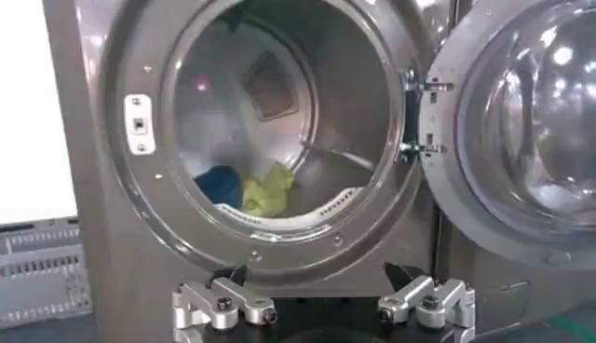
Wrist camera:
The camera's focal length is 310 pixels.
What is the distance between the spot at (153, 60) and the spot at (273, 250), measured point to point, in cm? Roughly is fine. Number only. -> 7
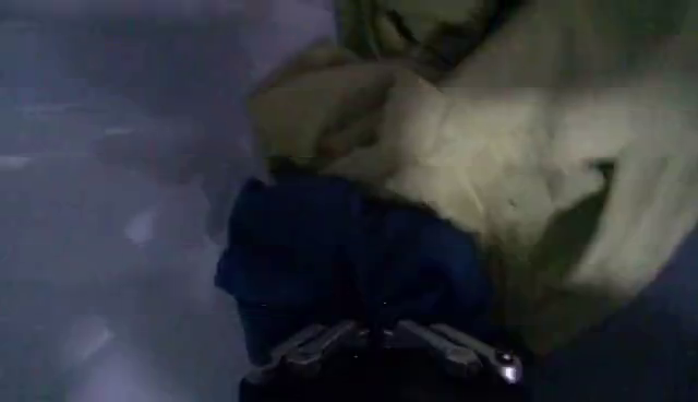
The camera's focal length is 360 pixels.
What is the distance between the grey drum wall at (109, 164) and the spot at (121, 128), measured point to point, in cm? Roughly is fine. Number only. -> 2
